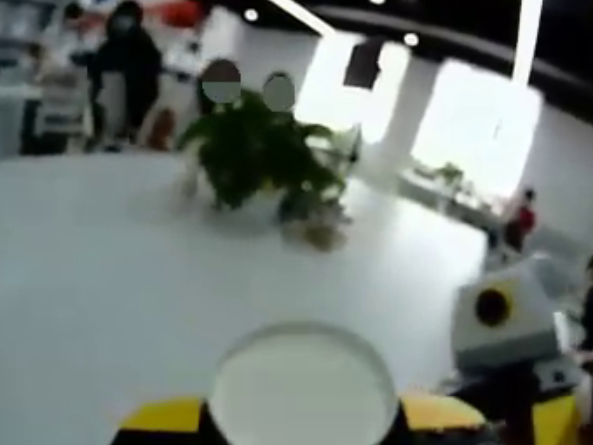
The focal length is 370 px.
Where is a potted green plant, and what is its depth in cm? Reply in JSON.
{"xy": [252, 149], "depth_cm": 73.3}
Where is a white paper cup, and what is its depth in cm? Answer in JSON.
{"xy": [302, 403], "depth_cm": 9.2}
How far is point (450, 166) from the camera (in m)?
4.247
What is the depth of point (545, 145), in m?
4.291
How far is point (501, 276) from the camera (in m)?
0.222
